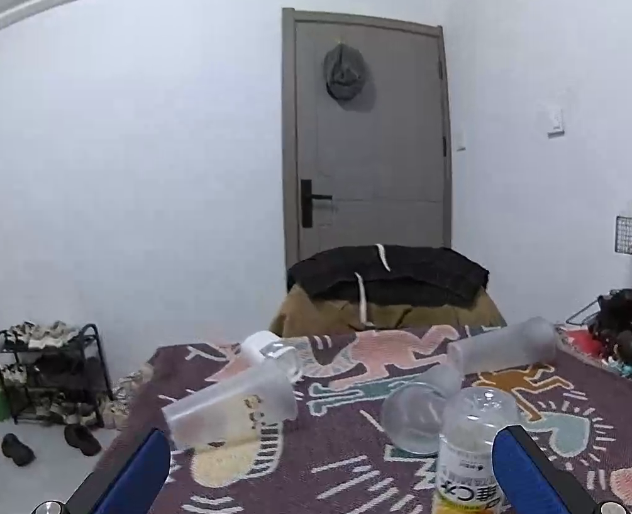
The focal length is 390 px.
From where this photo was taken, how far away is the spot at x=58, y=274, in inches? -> 67.8 inches.
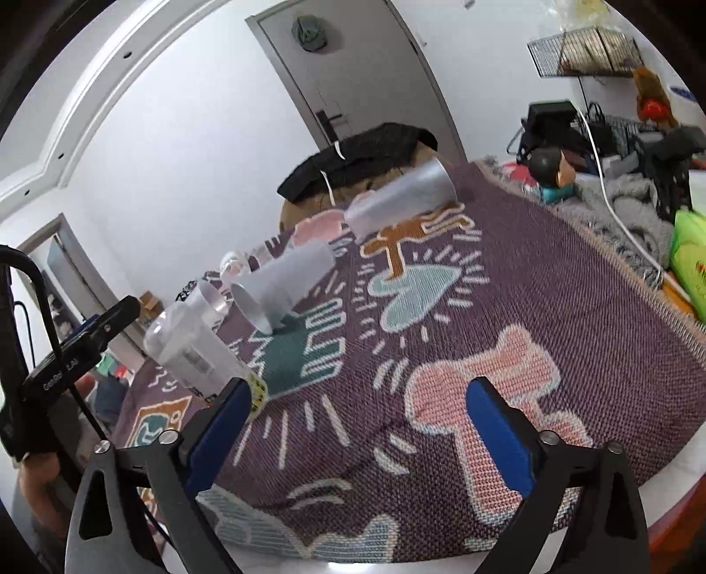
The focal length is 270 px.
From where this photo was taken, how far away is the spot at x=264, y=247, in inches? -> 24.0 inches.
